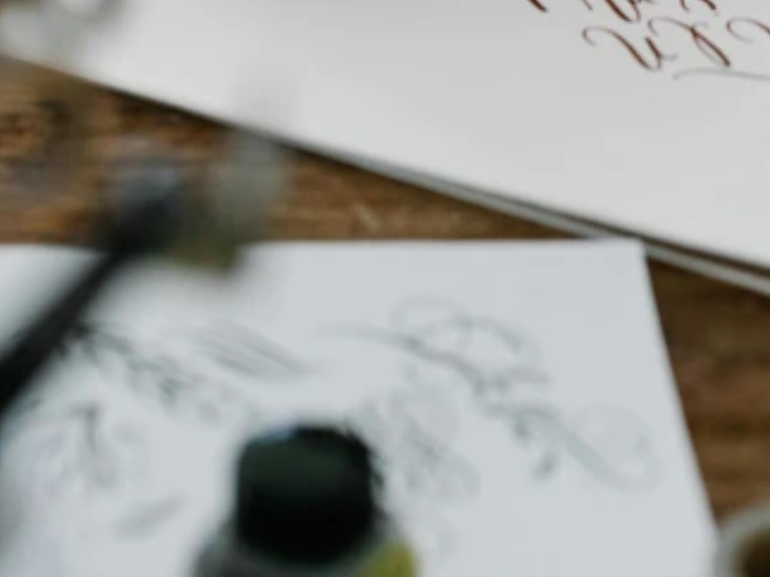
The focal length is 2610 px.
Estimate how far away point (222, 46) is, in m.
0.575
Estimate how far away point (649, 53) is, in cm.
57.8
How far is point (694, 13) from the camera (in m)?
0.594
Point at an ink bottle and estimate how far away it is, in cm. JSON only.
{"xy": [306, 513], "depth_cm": 41.0}
